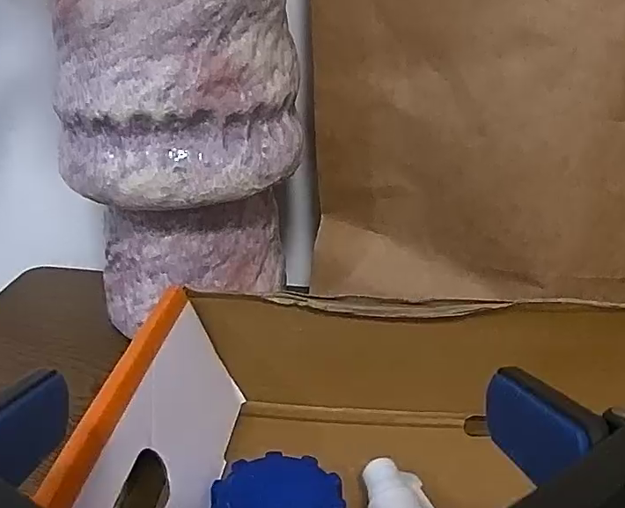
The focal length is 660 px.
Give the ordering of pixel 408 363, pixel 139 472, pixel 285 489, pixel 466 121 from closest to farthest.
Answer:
pixel 139 472, pixel 285 489, pixel 408 363, pixel 466 121

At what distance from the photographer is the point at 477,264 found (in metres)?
0.345

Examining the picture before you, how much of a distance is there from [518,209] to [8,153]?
36.5 centimetres

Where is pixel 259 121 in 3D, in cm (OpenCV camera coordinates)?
(-2.5, -6.3, 31.1)

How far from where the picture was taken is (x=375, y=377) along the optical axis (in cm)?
29.7

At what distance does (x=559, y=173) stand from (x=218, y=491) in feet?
0.725

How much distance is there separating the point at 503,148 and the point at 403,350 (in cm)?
11.5

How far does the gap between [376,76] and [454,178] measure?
67mm

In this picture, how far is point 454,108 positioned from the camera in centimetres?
32.3

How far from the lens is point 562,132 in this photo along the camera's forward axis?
0.309 metres

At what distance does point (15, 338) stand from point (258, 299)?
0.603ft

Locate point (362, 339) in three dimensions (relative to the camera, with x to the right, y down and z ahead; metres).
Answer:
(0.022, 0.038, 0.288)

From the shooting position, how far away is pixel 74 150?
30.9 cm

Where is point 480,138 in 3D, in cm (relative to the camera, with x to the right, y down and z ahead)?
(8.6, -5.8, 32.3)

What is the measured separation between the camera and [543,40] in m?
0.298

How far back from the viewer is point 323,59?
13.64 inches

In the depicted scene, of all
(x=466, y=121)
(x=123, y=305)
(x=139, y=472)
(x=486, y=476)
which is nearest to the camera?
(x=139, y=472)

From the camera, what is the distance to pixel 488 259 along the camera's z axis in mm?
341

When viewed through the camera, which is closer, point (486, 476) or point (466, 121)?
point (486, 476)

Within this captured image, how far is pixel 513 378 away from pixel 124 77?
0.719ft

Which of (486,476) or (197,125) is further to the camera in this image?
(197,125)

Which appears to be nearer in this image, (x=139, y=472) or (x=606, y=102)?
(x=139, y=472)

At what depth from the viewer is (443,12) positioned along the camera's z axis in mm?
311
